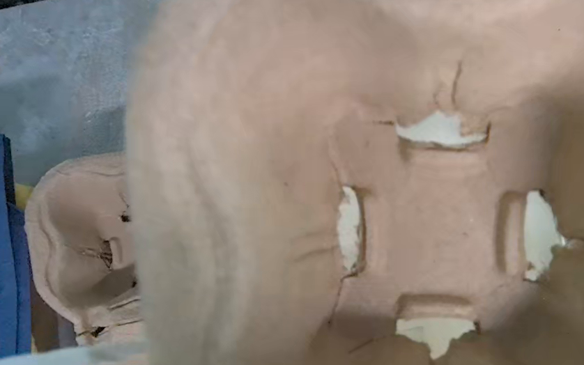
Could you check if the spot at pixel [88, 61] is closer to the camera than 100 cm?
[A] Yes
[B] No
[A]
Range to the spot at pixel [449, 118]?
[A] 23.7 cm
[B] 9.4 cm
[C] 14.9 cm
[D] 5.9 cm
[B]
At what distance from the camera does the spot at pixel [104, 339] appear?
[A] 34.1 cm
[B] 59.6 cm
[A]
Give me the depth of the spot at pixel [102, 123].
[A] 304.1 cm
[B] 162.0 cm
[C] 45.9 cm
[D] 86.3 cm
[C]
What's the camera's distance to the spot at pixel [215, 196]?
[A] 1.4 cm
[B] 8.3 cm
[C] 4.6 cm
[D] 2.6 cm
[B]
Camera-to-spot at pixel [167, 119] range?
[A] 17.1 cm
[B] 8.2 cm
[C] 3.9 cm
[B]
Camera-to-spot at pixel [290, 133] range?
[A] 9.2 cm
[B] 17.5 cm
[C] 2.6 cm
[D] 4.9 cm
[A]
